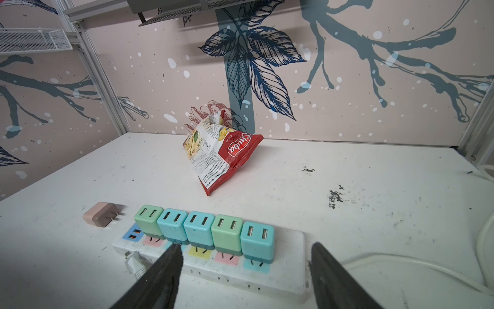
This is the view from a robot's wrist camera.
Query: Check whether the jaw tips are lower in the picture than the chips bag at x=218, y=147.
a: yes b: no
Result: a: yes
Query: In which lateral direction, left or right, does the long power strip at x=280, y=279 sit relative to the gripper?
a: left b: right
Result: b: right
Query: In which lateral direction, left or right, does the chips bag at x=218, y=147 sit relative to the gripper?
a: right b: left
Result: b: left
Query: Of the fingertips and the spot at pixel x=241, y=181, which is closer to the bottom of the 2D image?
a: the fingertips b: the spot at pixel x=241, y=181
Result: a: the fingertips
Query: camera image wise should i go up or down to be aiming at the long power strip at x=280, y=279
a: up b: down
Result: b: down
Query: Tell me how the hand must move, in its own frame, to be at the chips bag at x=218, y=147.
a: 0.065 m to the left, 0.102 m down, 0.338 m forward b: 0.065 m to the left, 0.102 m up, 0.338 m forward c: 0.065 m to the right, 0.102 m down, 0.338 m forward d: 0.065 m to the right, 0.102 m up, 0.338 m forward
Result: a: 0.065 m to the left, 0.102 m down, 0.338 m forward
